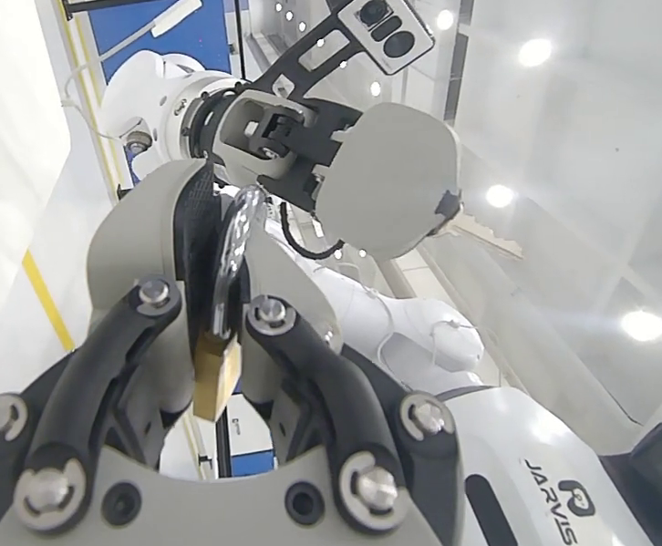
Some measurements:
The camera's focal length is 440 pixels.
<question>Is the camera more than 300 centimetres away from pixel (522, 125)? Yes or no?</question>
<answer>yes</answer>
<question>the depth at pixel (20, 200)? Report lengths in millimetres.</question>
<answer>approximately 415 millimetres</answer>
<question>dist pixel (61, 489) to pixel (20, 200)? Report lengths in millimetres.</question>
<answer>approximately 477 millimetres</answer>
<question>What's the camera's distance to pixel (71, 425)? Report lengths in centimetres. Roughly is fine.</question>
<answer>approximately 7 centimetres</answer>
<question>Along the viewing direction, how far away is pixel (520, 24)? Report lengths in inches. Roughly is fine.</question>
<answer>approximately 270 inches</answer>
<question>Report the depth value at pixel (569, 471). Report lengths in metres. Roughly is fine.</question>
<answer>approximately 0.52 metres</answer>
